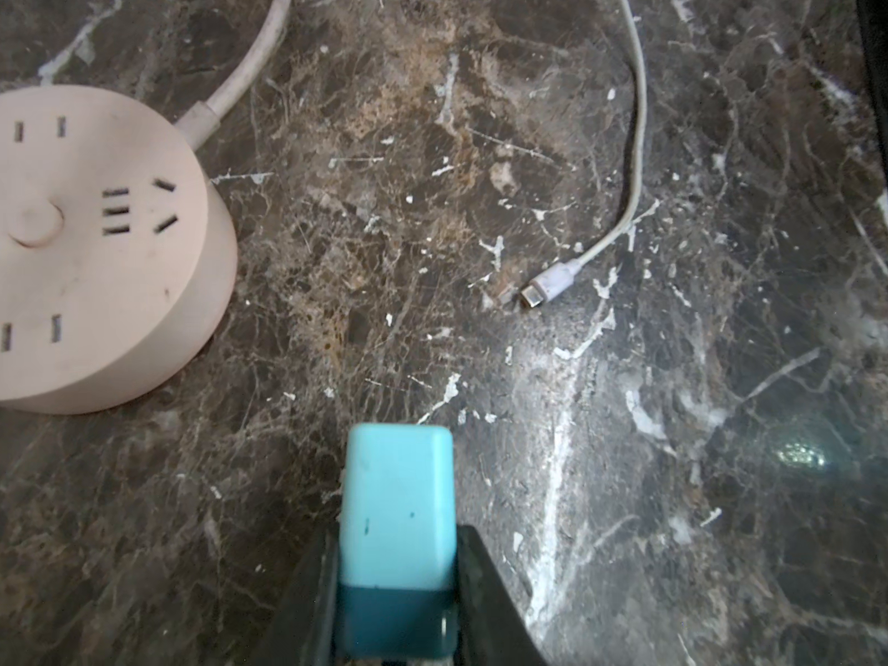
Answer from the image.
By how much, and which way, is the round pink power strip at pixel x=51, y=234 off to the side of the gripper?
10.3 centimeters left.
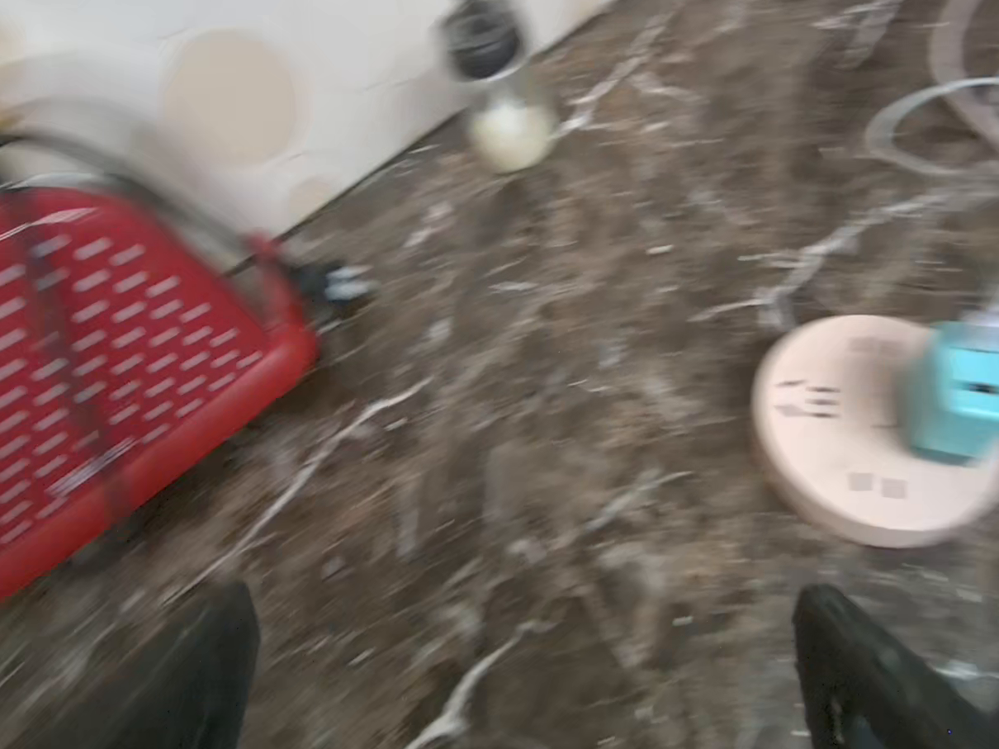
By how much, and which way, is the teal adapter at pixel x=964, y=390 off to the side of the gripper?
17.1 centimeters right.
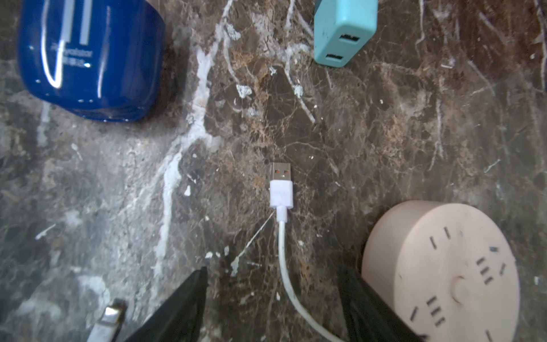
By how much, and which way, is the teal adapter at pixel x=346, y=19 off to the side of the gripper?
4.0 centimeters right.
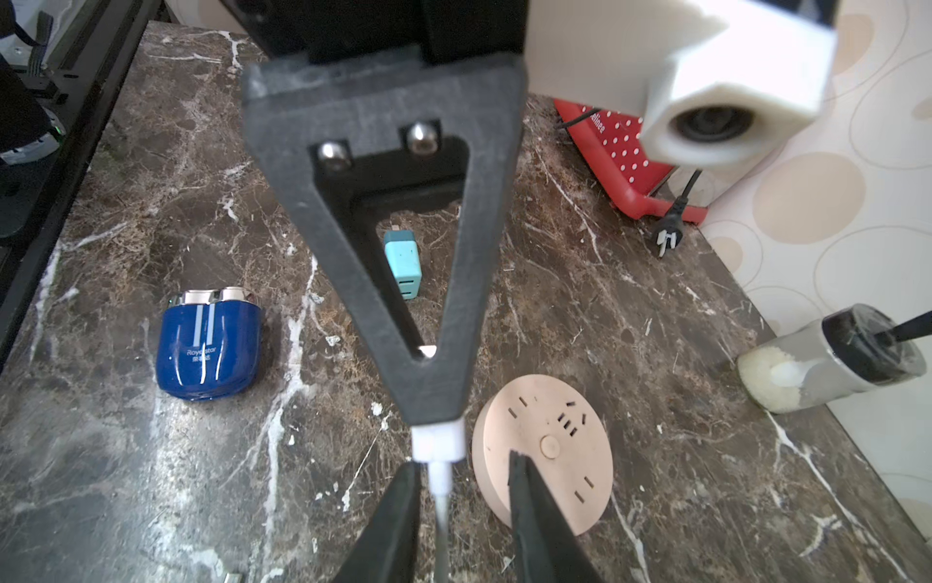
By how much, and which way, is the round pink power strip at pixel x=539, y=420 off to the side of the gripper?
5.4 centimeters right.
